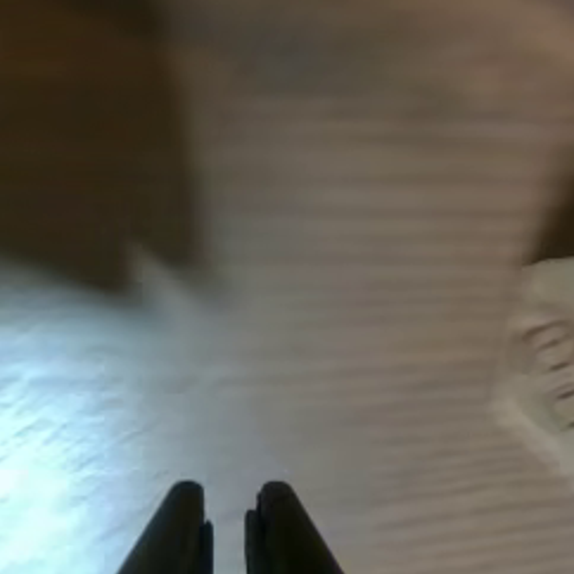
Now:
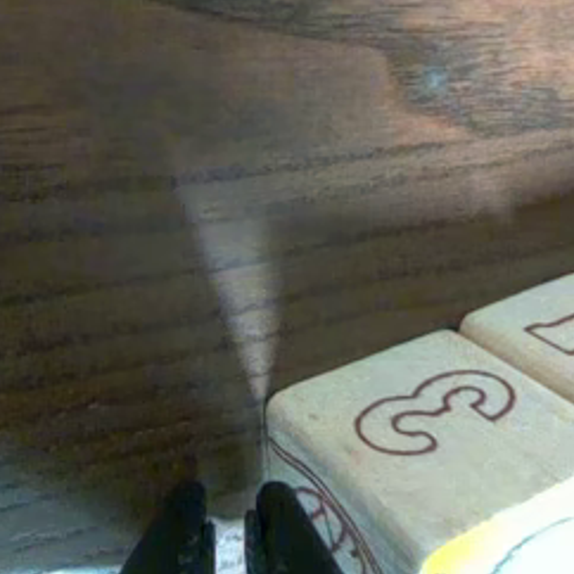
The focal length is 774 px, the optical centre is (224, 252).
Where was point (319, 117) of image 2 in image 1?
out of view
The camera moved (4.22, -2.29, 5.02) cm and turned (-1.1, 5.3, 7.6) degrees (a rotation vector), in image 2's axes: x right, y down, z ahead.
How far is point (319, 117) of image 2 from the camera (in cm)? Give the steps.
Same point in image 1: out of view, so can't triangulate
Depth ~ 8.6 cm
